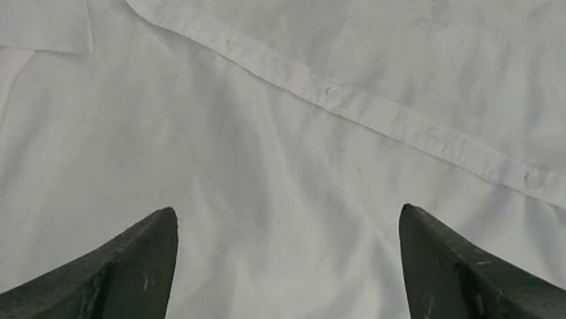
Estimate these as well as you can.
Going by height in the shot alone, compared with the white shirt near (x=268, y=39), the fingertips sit lower.
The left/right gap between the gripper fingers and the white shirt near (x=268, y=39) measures 16 mm left.
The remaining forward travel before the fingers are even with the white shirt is 236 mm.
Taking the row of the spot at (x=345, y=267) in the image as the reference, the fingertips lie above it.
